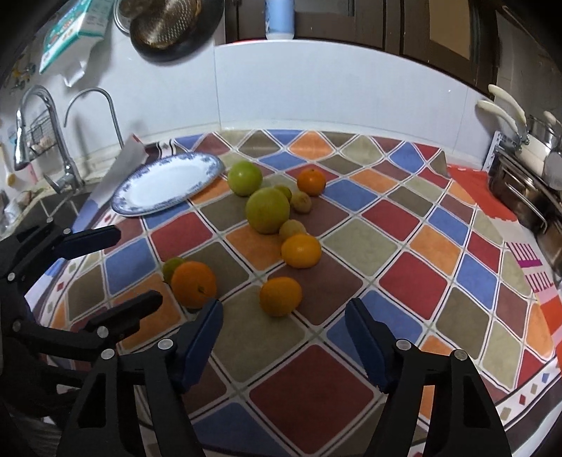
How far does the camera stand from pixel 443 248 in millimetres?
232

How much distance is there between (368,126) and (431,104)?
0.583ft

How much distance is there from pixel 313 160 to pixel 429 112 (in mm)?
320

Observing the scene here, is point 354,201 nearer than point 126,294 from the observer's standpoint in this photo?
No

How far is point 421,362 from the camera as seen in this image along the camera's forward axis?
60 millimetres

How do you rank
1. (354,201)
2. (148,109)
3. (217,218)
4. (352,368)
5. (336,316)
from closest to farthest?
(352,368), (336,316), (217,218), (354,201), (148,109)

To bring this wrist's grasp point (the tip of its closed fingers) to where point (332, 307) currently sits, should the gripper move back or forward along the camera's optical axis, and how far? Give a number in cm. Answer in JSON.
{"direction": "forward", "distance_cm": 5.3}

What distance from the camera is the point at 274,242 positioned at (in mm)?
239

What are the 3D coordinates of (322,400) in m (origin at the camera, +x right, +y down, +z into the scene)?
(0.028, 0.115, 0.124)

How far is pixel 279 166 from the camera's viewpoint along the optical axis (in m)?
0.374

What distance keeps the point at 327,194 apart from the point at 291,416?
279 mm

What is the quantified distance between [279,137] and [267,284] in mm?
349

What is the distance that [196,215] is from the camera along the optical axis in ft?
0.901

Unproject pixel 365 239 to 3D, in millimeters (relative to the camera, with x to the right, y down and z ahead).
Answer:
(95, -3, 243)

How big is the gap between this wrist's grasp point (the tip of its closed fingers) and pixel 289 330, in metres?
0.052

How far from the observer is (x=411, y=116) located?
375 millimetres

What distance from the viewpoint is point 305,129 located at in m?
0.413

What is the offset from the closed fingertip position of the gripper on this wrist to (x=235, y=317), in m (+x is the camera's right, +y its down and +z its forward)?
(-0.043, 0.028, 0.045)

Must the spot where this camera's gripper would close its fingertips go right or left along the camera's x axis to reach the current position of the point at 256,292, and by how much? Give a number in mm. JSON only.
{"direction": "left", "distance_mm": 27}

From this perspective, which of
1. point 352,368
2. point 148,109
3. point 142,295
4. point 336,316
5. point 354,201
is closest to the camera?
point 142,295

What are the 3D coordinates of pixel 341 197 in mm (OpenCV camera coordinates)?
(84, -65, 306)

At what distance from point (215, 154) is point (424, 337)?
1.560 feet

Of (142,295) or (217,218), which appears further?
(217,218)

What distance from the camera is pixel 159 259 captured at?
0.715ft

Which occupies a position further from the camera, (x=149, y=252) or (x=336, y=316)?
(x=149, y=252)

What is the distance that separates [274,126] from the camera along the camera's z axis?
0.420m

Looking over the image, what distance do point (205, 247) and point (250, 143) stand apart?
0.286 metres
